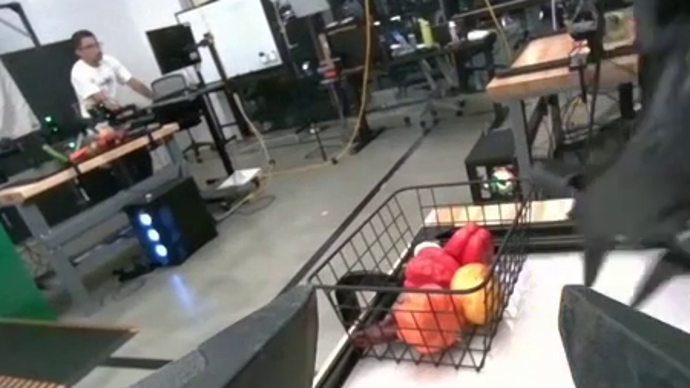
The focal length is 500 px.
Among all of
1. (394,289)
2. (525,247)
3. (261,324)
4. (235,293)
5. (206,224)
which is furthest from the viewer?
(206,224)

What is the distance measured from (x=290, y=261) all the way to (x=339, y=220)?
488 mm

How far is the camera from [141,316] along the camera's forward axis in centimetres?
275.9

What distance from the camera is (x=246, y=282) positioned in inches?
109.50

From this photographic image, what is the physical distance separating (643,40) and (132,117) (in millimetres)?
3689

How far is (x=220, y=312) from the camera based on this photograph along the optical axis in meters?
2.56

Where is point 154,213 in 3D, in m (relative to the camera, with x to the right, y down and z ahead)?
(-1.193, 0.131, 3.247)

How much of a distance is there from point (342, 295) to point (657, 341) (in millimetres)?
680

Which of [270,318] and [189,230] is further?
[189,230]

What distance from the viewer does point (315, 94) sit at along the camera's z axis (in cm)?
480.9

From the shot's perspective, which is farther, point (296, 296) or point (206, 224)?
point (206, 224)

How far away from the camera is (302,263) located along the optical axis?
279.5cm

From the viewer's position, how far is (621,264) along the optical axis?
0.62 metres

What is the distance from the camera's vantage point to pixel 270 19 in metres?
4.57

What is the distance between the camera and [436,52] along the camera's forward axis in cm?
398.5

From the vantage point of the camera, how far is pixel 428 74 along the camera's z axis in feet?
14.94

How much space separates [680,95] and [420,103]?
15.258ft

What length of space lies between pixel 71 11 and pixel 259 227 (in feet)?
9.52

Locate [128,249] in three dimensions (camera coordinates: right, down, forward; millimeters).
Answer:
(-1395, 362, 3334)

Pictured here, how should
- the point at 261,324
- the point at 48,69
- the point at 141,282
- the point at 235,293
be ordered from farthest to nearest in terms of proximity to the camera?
the point at 48,69 > the point at 141,282 > the point at 235,293 > the point at 261,324

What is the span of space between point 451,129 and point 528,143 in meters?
2.46

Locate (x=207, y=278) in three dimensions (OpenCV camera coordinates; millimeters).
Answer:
(-798, 498, 2976)

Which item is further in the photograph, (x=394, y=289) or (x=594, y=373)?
(x=394, y=289)
